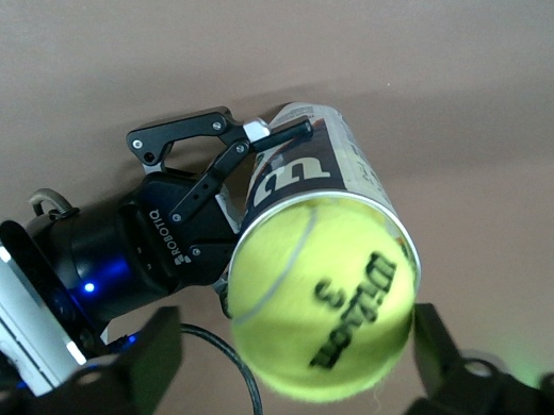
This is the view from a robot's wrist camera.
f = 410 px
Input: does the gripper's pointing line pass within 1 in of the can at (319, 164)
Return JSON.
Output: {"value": false}
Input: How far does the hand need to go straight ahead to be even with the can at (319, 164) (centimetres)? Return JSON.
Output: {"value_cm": 2.5}
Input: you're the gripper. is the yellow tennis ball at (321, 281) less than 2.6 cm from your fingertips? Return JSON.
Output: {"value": false}
